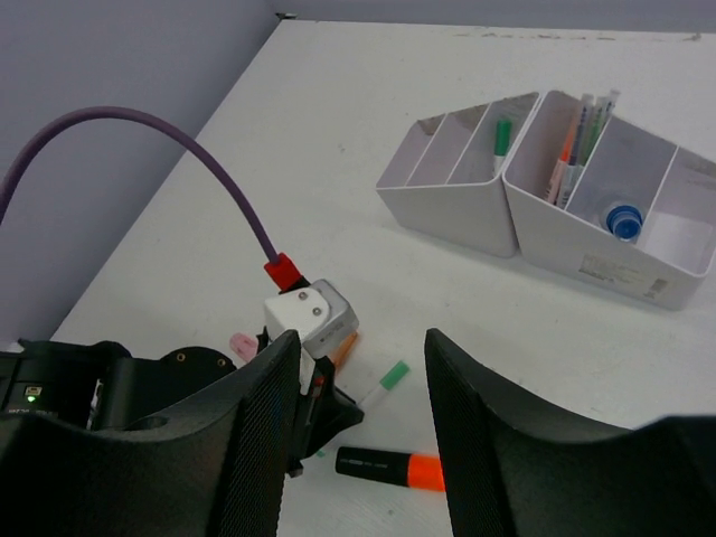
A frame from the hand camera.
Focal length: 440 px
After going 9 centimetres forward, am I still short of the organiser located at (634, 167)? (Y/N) Y
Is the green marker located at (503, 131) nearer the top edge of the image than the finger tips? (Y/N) Y
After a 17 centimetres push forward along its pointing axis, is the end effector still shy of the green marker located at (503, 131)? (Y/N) Y
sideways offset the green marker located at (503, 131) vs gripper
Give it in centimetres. right: 12.4 centimetres
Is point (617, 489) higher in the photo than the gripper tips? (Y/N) N
